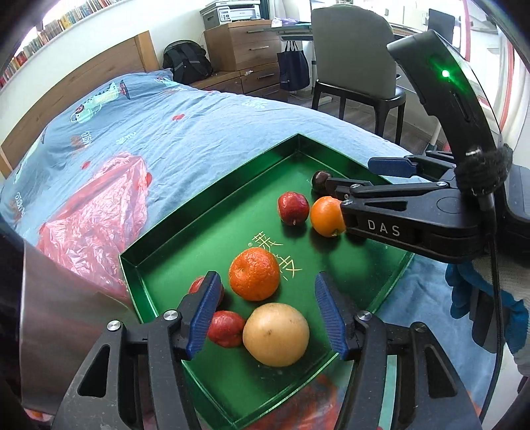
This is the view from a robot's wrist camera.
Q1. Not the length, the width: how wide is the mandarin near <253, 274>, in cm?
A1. ~4.4 cm.

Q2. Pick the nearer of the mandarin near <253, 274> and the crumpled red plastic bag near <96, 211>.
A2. The mandarin.

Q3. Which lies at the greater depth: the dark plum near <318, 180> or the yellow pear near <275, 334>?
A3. The dark plum.

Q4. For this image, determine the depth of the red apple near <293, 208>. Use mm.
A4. ~202 mm.

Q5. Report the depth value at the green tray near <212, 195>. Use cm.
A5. ~24.2 cm.

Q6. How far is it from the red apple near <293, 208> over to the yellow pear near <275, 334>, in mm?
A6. ~122 mm.

